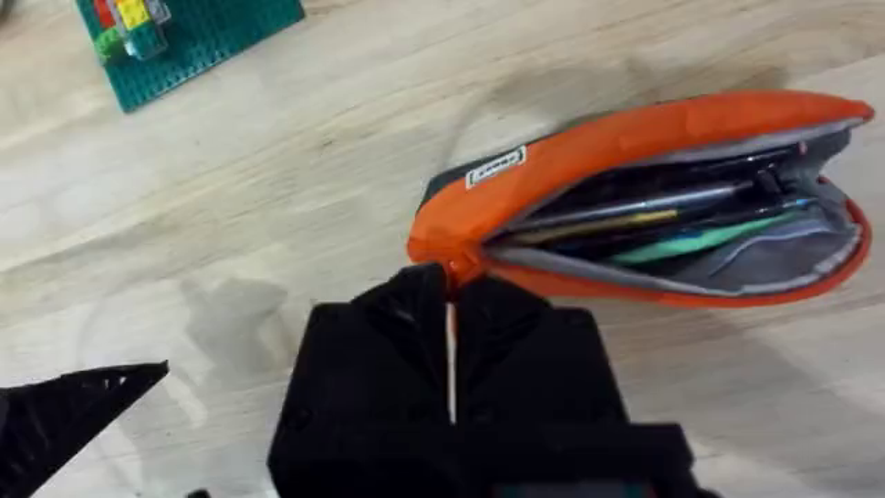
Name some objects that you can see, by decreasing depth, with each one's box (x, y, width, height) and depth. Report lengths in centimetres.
green lego baseplate: [76, 0, 228, 112]; 35.6 cm
colorful lego brick: [94, 26, 30, 39]; 34.3 cm
colorful lego brick: [127, 22, 40, 39]; 29.4 cm
yellow pencil: [503, 209, 176, 34]; 27.2 cm
black pen: [507, 181, 245, 53]; 26.7 cm

